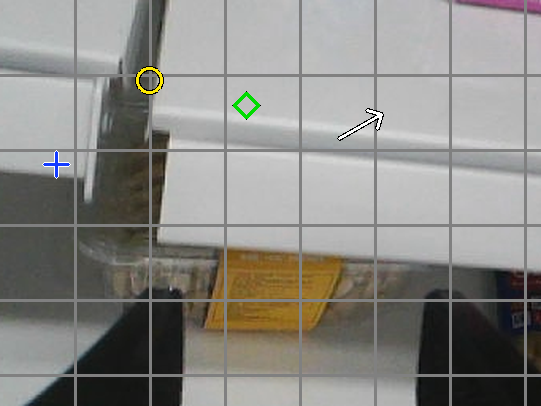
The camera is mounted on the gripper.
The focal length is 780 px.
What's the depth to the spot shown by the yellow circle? Roughly 230 mm.
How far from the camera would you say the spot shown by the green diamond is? Roughly 207 mm.
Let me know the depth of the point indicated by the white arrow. Roughly 213 mm.
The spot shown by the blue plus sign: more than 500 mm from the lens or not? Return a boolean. False
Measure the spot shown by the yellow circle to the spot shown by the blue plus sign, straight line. Roughly 36 mm.
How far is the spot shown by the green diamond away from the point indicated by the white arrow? Roughly 38 mm.
